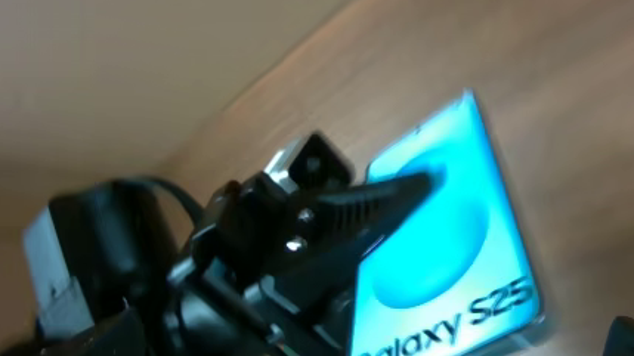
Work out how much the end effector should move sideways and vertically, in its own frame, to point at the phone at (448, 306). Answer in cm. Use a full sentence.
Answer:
The in-plane displacement from the gripper axis to the phone at (448, 306) amounts to 2.3 centimetres to the right and 3.0 centimetres down.
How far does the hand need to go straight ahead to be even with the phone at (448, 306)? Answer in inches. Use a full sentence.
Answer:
The fingertips would draw even with the phone at (448, 306) after a forward move of 1.7 inches.
